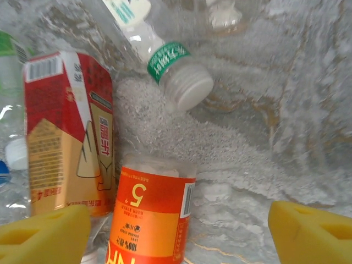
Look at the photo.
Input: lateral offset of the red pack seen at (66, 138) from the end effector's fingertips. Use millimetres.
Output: Probably 83 millimetres to the left.
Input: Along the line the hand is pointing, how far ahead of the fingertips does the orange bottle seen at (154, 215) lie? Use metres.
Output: Around 0.033 metres forward.
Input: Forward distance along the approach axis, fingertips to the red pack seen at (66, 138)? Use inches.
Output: Around 2.9 inches forward.
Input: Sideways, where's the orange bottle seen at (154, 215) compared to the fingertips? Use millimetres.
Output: Approximately 15 millimetres to the left.
